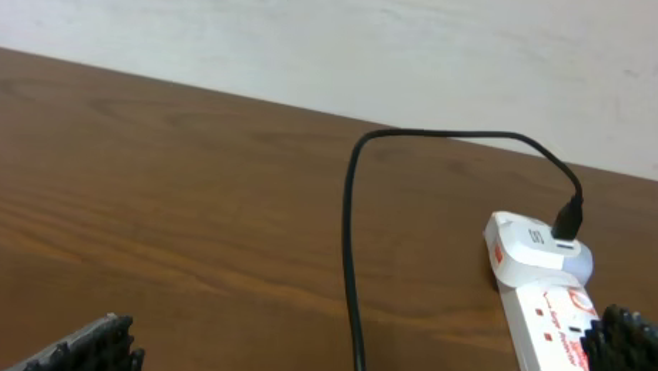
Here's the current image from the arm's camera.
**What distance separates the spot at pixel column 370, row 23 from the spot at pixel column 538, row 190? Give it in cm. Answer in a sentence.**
The vector from the spot at pixel column 370, row 23 to the spot at pixel column 538, row 190 has a length of 28.1 centimeters.

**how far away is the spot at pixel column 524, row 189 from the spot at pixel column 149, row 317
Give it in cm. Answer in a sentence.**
The vector from the spot at pixel column 149, row 317 to the spot at pixel column 524, row 189 has a length of 40.6 centimeters.

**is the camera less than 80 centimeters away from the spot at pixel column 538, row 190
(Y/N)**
Y.

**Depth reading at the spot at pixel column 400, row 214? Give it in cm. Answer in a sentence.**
From the viewpoint of this photo, the spot at pixel column 400, row 214 is 43.7 centimeters away.

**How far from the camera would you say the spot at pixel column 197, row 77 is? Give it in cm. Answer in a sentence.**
The range from the camera to the spot at pixel column 197, row 77 is 62.9 centimeters.

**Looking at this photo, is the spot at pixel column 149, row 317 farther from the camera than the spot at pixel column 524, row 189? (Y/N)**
N.

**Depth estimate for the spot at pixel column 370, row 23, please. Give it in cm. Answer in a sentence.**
The range from the camera to the spot at pixel column 370, row 23 is 56.2 centimeters.

